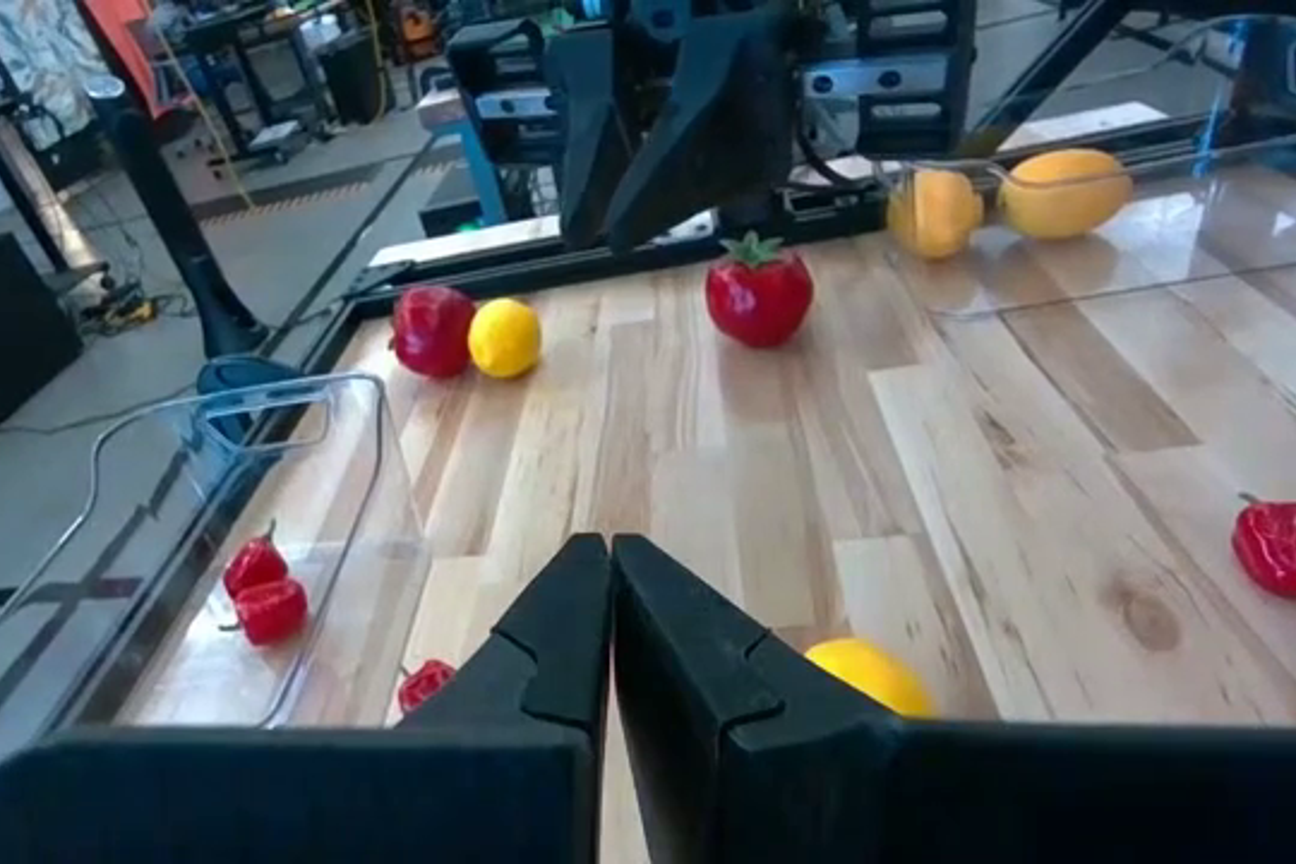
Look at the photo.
[request] Is a small rightward camera yaw a good way to centre the yellow lemon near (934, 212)?
[reply] yes
[request] Which side edge, left or right, would the yellow lemon leave the frame through if it took the shortest horizontal path out?
[reply] right
